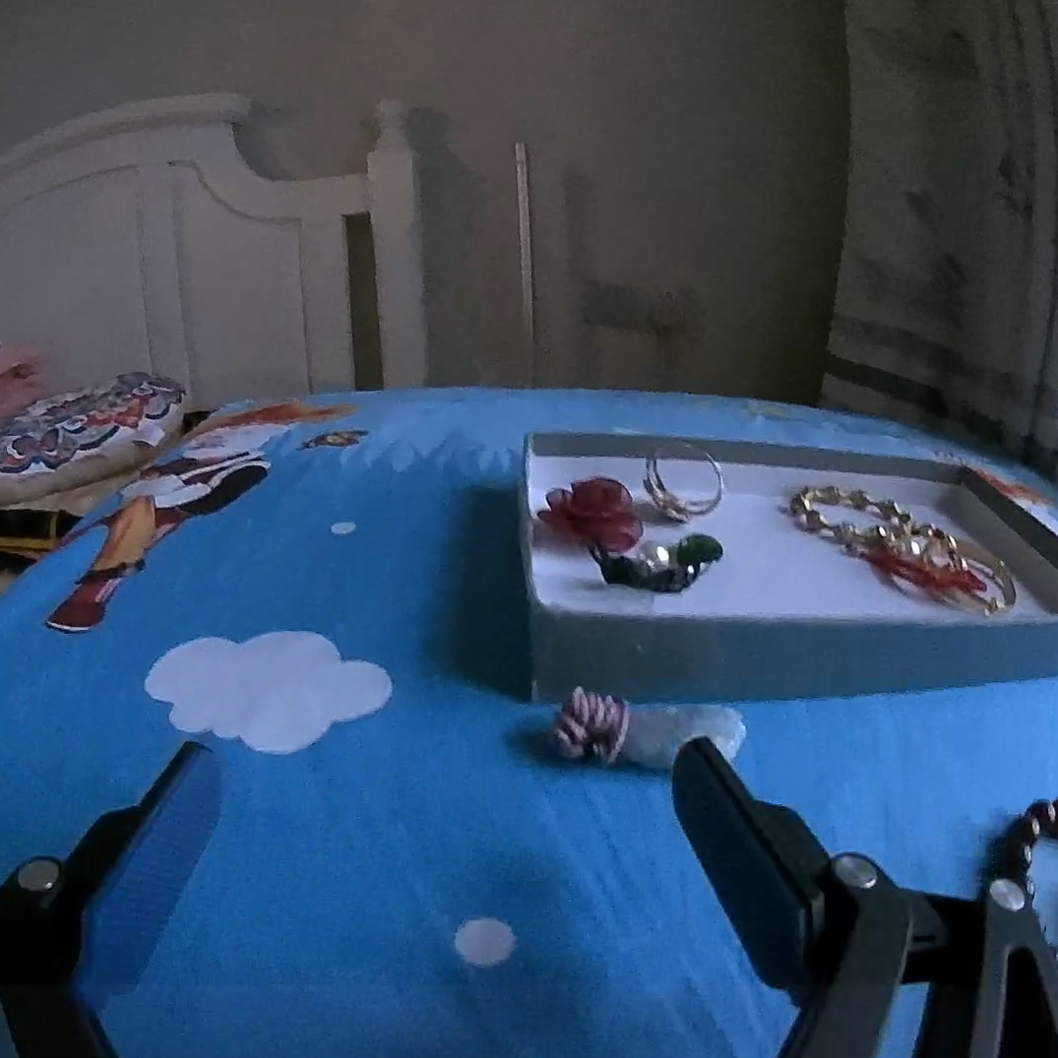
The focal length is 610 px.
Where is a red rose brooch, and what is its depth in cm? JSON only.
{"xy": [594, 513], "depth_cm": 25.1}
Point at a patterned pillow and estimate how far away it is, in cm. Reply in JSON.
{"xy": [75, 437], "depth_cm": 64.4}
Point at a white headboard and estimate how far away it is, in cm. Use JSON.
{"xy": [124, 237], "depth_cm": 87.7}
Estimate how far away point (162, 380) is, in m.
0.815
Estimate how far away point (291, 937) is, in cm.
11.6
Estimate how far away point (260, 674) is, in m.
0.200
